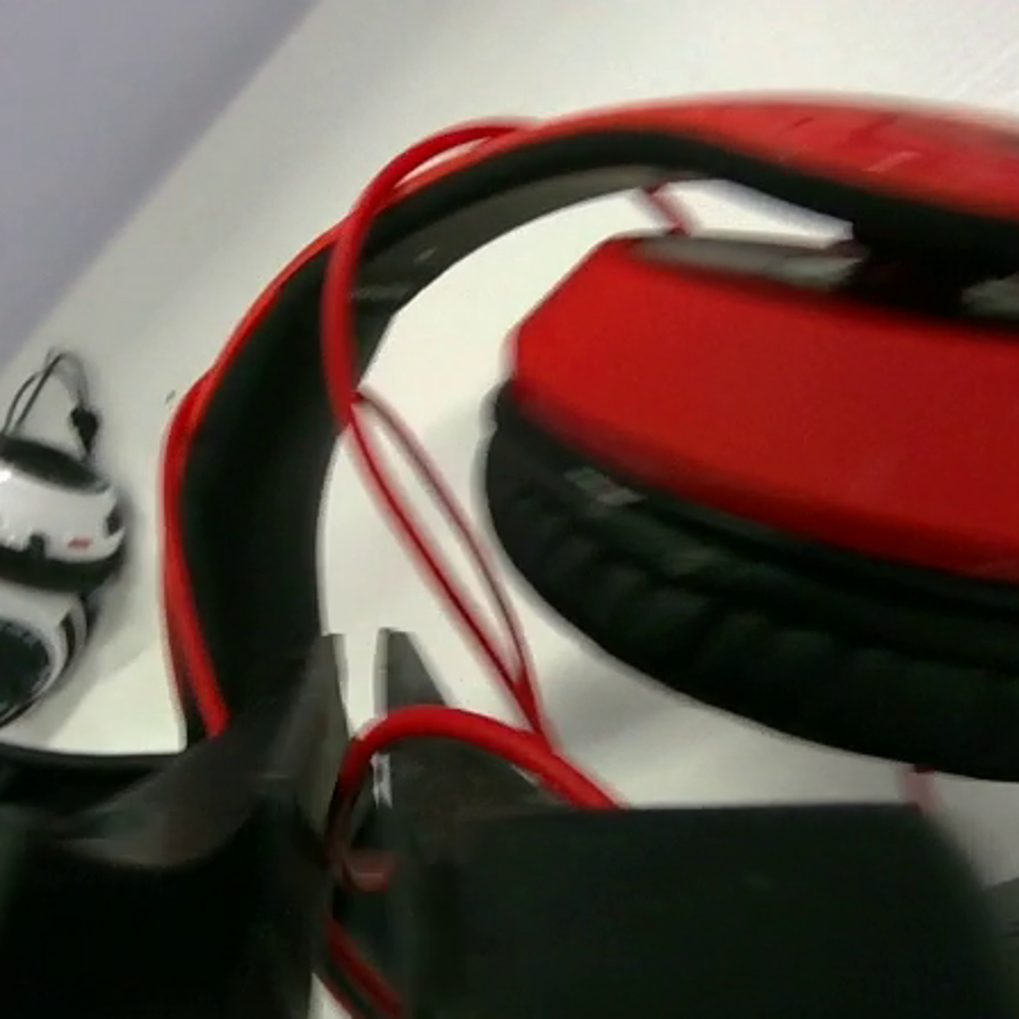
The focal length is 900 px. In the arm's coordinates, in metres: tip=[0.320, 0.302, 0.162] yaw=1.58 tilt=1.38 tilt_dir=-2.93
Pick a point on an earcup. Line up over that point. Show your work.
Earcup: at (846, 650)
Spot straight below the gripper: (730, 759)
Offset right in the picture ≈ 0.082 m
Offset up in the picture ≈ -0.022 m (measured parallel to the ground, though from here the point appears above the landing spot)
Picture right, in the arm's axes = (cos(yaw), sin(yaw)) = (cos(1.58), sin(1.58)) = (-0.009, 1.000)
Picture up, in the arm's axes = (-sin(yaw), cos(yaw)) = (-1.000, -0.009)
Move = offset right * picture right + offset up * picture up = 0.082 * (-0.009, 1.000) + (-0.022) * (-1.000, -0.009) = (0.021, 0.082) m
Goal = tip + move = (0.320, 0.302) + (0.021, 0.082) = (0.341, 0.384) m
Distance to move = sqrt(0.021^2 + 0.082^2) = 0.085 m
Lined up before the move (within 0.02 m)? 0.085 >= 0.02, so no
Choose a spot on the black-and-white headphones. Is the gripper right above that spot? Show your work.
Black-and-white headphones: at (1, 568)
Spot straight below the gripper: (730, 759)
Offset right in the picture ≈ -0.298 m
Offset up in the picture ≈ 0.118 m
Picture right, in the arm's axes = (cos(yaw), sin(yaw)) = (cos(1.58), sin(1.58)) = (-0.009, 1.000)
Picture up, in the arm's axes = (-sin(yaw), cos(yaw)) = (-1.000, -0.009)
Move = offset right * picture right + offset up * picture up = -0.298 * (-0.009, 1.000) + 0.118 * (-1.000, -0.009) = (-0.115, -0.299) m
Goal = tip + move = (0.320, 0.302) + (-0.115, -0.299) = (0.205, 0.003) m
Distance to move = sqrt((-0.115)^2 + (-0.299)^2) = 0.320 m
Lined up (within 0.02 m)? 0.320 >= 0.02, so no
